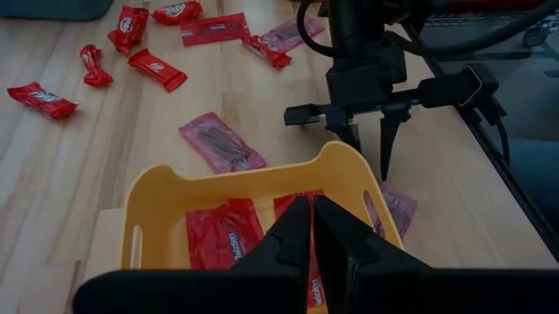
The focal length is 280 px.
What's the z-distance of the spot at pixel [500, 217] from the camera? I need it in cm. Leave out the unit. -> 31.8
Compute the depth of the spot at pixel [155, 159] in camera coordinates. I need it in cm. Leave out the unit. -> 33.6
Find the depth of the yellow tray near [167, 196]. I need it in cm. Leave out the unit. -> 26.3
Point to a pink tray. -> Not in this picture.
